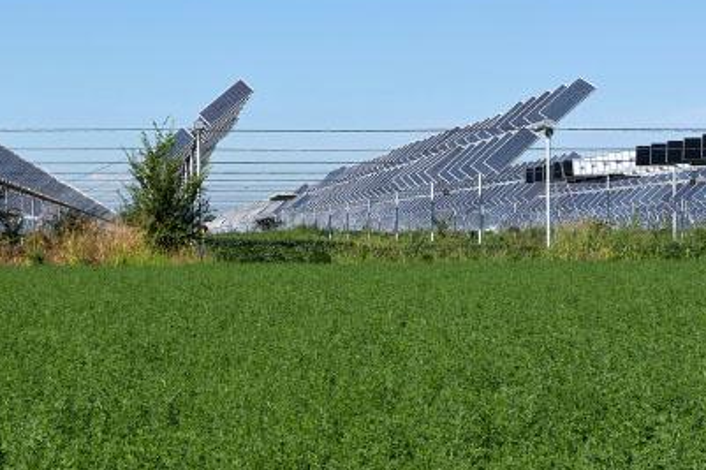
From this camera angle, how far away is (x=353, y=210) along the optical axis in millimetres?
73126

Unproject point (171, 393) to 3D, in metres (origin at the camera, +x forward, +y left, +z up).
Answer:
(7.78, 1.05, -0.92)

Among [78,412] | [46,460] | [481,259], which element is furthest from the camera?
[481,259]

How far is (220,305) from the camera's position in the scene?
1420 centimetres

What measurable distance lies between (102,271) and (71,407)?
1403 cm

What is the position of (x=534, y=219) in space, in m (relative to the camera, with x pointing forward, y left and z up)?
(62.95, -8.13, 0.71)

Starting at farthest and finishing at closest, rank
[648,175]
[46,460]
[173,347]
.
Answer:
1. [648,175]
2. [173,347]
3. [46,460]

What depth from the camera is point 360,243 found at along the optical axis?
108ft

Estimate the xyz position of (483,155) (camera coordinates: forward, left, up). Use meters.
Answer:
(40.42, -3.76, 2.31)

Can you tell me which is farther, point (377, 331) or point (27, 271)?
point (27, 271)

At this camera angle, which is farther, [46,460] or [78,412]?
[78,412]

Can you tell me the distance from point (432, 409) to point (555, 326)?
4.95m

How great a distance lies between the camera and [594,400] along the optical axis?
806cm

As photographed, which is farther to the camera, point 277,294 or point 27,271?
point 27,271

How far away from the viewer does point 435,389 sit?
843 centimetres

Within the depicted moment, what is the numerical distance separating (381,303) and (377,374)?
5761 millimetres

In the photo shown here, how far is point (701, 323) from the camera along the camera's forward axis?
1272cm

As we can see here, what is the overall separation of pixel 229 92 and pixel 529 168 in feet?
76.0

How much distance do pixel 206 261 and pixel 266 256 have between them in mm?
3102

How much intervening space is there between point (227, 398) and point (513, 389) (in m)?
1.66

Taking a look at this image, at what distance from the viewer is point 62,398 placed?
7515 mm

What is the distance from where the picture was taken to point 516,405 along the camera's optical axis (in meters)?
7.63

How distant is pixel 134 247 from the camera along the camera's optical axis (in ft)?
87.6
